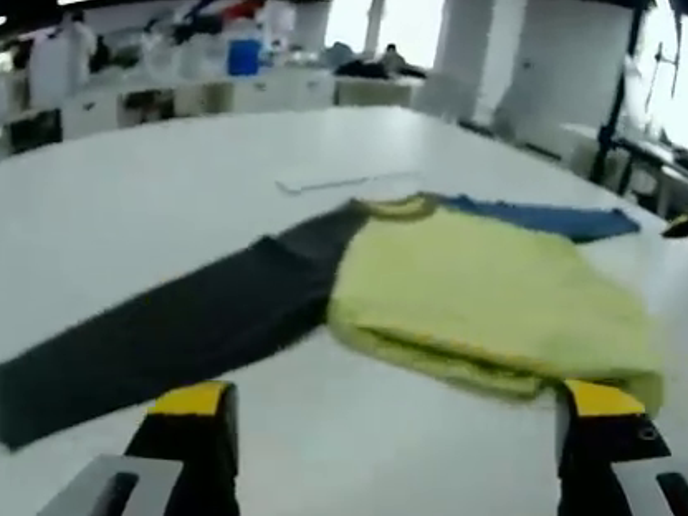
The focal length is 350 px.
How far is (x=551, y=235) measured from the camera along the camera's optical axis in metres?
0.415

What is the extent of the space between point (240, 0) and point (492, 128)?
5.047 m

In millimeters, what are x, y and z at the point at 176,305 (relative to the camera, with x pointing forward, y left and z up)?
(280, 148, -42)

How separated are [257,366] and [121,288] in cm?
17.4

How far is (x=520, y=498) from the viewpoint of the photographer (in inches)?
5.97

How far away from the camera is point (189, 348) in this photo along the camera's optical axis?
0.795 feet

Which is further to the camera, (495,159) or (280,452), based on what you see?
(495,159)

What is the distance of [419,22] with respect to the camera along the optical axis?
4.580 m

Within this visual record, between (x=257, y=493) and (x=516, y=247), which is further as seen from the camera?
(x=516, y=247)

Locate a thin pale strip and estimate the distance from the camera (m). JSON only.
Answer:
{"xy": [348, 179], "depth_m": 0.548}

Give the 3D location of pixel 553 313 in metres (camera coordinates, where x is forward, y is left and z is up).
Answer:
(0.278, -0.190, -0.053)

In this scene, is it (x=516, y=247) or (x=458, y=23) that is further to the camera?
(x=458, y=23)

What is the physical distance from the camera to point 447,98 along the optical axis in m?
2.604

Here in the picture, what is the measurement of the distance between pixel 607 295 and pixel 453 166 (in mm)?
432

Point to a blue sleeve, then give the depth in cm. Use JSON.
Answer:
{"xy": [546, 215], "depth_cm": 49.2}

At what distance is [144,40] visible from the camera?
14.903 ft

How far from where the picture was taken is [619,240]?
45.9 centimetres

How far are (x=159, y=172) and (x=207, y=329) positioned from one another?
1.346ft

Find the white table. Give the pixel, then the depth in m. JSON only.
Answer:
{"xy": [348, 513], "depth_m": 0.152}

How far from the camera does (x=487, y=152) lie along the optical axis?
0.802m
